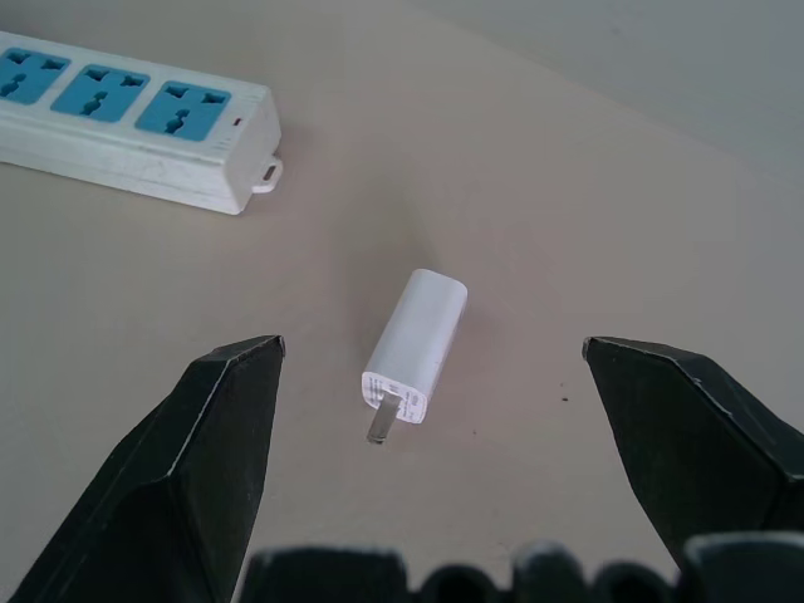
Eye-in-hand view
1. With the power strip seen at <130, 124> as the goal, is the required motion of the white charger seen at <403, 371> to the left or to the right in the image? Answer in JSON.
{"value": "left"}
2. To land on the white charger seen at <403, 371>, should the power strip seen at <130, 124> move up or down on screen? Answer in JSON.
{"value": "down"}
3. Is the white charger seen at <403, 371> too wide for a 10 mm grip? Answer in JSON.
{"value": true}
